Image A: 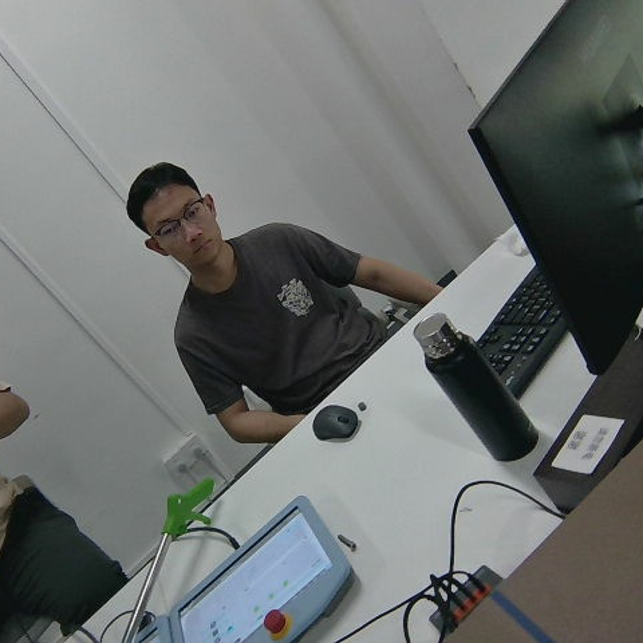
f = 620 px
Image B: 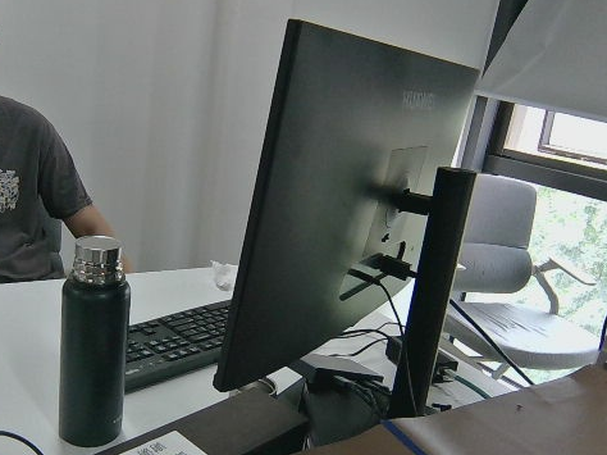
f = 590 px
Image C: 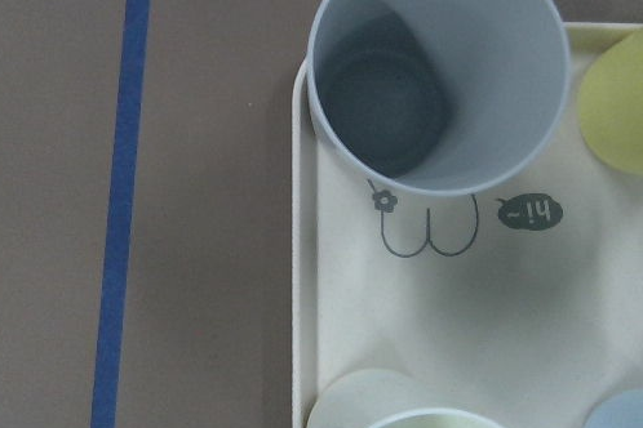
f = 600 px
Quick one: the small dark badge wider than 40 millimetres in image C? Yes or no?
No
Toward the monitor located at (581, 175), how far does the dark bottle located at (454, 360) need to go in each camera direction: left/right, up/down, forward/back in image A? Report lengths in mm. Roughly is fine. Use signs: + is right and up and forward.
85, 202, -136
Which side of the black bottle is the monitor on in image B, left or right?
right
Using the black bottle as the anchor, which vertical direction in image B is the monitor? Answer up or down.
up
